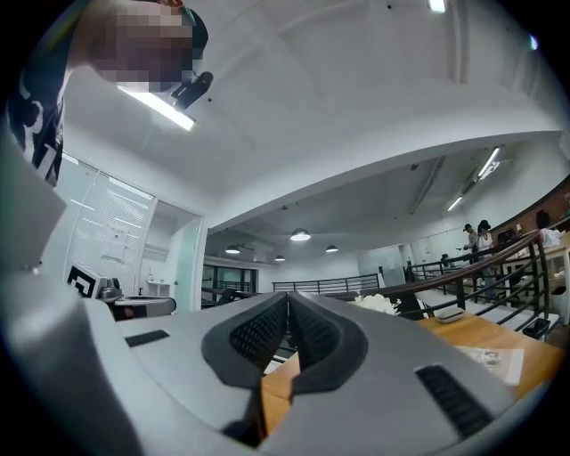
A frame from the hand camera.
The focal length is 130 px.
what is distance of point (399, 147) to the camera I'd say 1.03 m.
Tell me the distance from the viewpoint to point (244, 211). Close to 2.05 m.
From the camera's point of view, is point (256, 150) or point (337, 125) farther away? That's point (256, 150).
